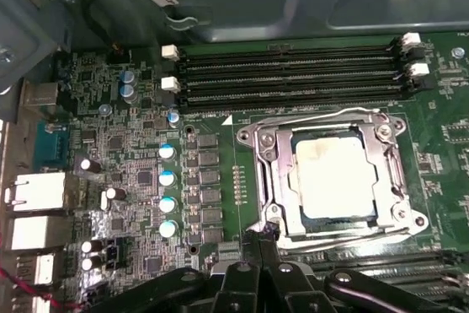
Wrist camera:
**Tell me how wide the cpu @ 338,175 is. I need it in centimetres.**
5.0

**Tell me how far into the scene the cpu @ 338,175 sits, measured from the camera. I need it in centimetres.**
18.7

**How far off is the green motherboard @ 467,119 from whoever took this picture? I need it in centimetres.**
20.9

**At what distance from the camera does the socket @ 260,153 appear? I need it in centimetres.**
19.3

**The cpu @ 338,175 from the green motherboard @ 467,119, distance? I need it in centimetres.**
9.7

